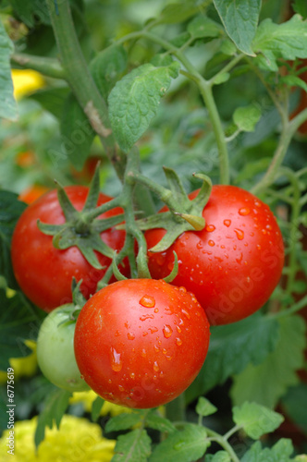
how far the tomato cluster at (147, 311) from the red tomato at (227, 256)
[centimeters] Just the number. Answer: 5.1
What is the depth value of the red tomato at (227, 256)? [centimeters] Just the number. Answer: 37.2
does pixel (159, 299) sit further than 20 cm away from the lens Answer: yes
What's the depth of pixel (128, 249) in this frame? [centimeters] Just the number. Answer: 38.4
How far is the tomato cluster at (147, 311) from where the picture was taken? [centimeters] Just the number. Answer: 34.6
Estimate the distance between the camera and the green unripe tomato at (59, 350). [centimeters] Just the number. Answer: 38.5
